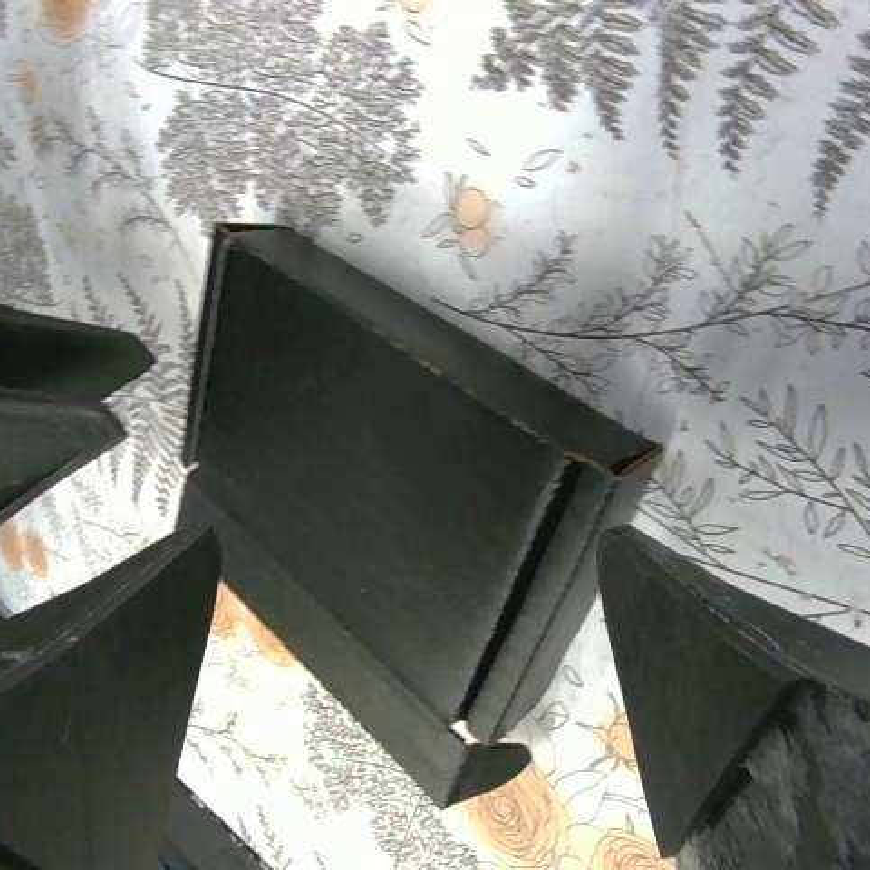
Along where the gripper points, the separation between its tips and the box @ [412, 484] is 27 millimetres.
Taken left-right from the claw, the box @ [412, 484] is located 1 millimetre to the right.
